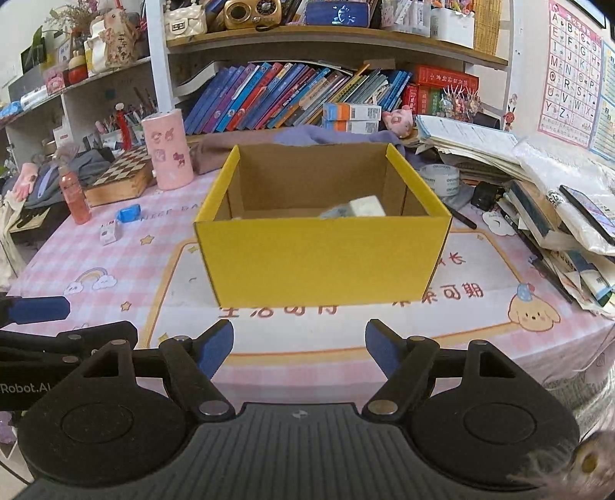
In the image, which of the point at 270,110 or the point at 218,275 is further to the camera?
the point at 270,110

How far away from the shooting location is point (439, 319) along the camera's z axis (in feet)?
0.990

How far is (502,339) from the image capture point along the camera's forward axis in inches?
10.59

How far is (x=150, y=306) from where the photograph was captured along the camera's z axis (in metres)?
0.326

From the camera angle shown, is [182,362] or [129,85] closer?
[182,362]

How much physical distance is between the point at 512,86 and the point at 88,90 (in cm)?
138.4

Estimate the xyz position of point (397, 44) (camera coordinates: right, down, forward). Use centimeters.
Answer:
(27.8, -58.6, 60.2)

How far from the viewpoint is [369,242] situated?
0.865 ft

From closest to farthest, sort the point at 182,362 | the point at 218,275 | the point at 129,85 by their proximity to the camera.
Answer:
the point at 182,362
the point at 218,275
the point at 129,85

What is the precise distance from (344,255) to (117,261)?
351 millimetres

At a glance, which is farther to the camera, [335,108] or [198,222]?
[335,108]

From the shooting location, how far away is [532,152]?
15.42 inches

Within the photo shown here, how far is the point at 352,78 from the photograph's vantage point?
0.653 meters

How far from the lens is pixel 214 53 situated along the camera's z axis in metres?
0.738

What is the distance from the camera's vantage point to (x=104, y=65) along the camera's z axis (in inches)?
18.89

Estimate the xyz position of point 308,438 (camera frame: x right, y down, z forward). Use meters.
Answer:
(0.002, 0.034, 0.047)

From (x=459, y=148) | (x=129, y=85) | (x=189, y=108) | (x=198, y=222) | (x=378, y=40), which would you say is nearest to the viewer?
(x=198, y=222)

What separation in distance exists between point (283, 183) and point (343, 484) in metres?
0.447

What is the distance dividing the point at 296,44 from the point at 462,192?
2.114 feet

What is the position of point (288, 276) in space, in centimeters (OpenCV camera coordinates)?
(-0.9, 2.1, 29.2)

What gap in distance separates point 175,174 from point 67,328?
38.3 centimetres

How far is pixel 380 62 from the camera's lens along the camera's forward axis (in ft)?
2.237

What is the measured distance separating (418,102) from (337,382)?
0.828m
